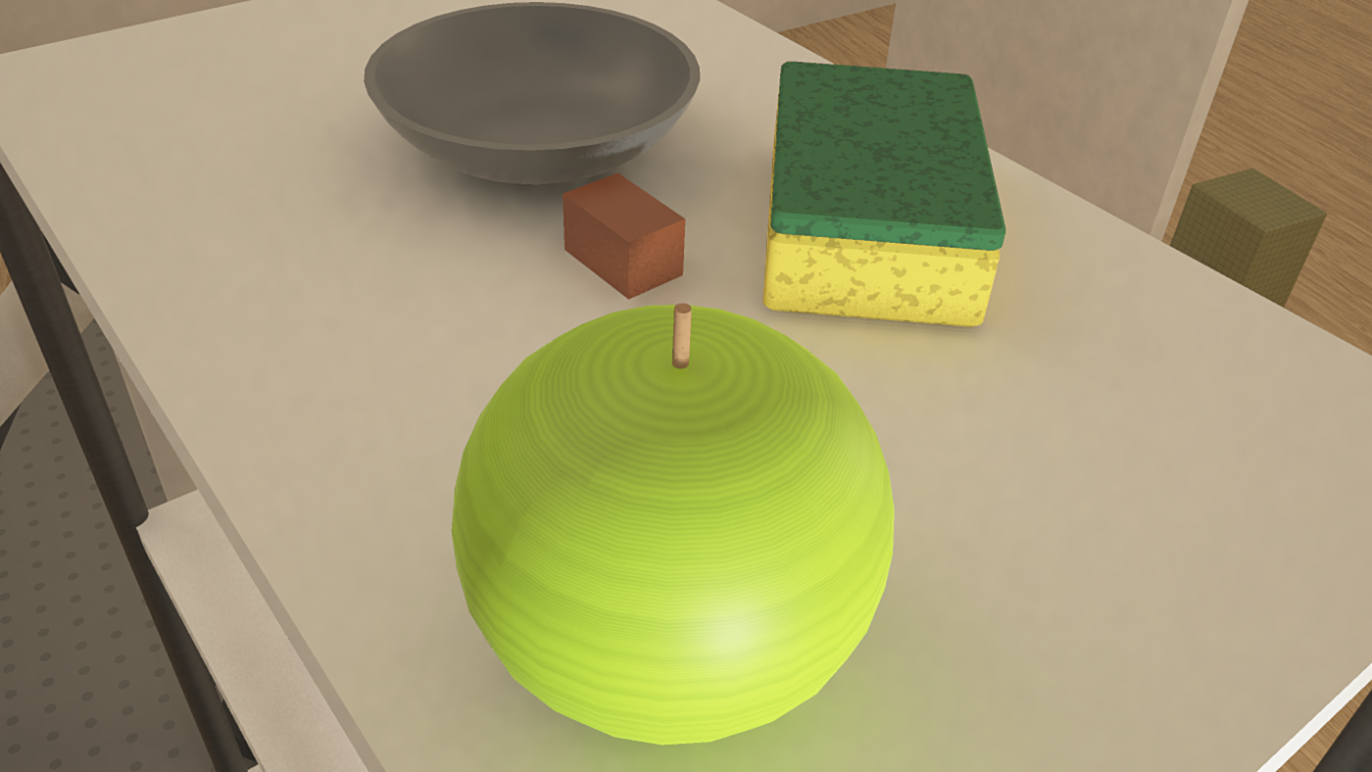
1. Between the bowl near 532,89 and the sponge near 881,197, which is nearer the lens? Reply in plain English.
The sponge near 881,197 and the bowl near 532,89 differ in depth, and the closer of them is the sponge.
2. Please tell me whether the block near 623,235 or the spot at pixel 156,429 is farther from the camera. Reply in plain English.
Of the block near 623,235 and the spot at pixel 156,429, the more distant from the viewpoint is the spot at pixel 156,429.
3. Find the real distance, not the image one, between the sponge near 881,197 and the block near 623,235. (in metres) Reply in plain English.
The Euclidean distance from the sponge near 881,197 to the block near 623,235 measures 0.064m.
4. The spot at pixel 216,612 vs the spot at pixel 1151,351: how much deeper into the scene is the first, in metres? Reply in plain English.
Behind the spot at pixel 1151,351, at a greater camera distance, sits the spot at pixel 216,612, by 0.195m.
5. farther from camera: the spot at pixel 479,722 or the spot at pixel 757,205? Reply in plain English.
Between the spot at pixel 479,722 and the spot at pixel 757,205, the greater distance from the camera belongs to the spot at pixel 757,205.
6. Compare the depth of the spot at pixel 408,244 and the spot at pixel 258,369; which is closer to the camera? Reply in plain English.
Looking at the spot at pixel 408,244 and the spot at pixel 258,369, the camera sits closer to the spot at pixel 258,369.
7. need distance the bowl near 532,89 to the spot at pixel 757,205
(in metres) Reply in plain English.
The bowl near 532,89 and the spot at pixel 757,205 sit about 0.091m from each other.
